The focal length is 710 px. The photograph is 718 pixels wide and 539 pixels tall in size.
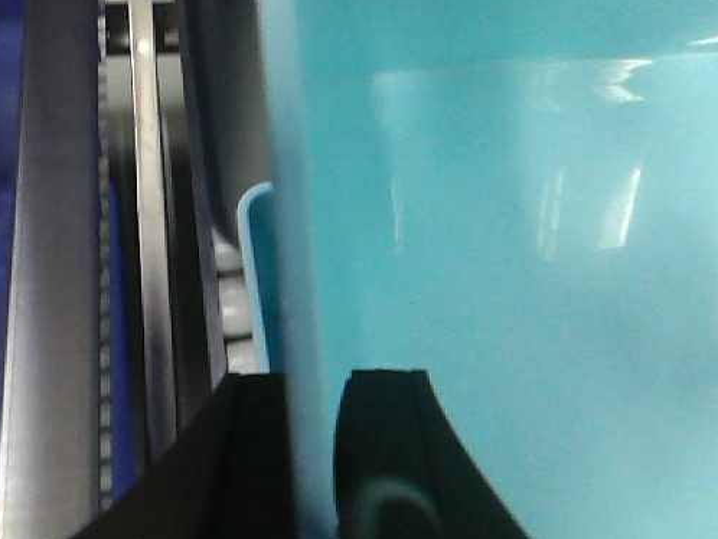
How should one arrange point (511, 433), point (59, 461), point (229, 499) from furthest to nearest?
point (59, 461) > point (511, 433) > point (229, 499)

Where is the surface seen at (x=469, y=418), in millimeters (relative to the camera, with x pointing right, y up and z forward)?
(31, -42, 211)

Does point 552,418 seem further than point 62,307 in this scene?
No

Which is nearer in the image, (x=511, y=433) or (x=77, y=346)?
(x=511, y=433)

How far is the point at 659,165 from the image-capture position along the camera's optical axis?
220 mm

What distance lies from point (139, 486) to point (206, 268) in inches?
12.59

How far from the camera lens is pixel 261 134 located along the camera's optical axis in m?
0.434

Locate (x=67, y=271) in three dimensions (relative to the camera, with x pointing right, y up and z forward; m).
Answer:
(-0.132, -0.001, 0.315)

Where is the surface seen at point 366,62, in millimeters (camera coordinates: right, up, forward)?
(3, 70, 236)

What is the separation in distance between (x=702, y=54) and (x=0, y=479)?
0.290 metres

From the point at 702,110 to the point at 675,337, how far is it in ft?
0.238

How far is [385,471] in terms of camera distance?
0.085m

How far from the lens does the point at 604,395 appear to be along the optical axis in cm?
21.0

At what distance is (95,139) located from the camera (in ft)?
1.167

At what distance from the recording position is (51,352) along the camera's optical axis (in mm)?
295

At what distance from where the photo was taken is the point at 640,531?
8.18 inches

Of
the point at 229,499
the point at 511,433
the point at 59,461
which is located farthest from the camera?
the point at 59,461

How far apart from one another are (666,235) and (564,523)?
0.285ft

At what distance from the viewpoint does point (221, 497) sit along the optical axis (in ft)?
0.267

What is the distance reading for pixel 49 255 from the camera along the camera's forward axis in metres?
0.316

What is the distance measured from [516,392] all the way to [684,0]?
139 millimetres

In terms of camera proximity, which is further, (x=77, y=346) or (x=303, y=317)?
(x=77, y=346)
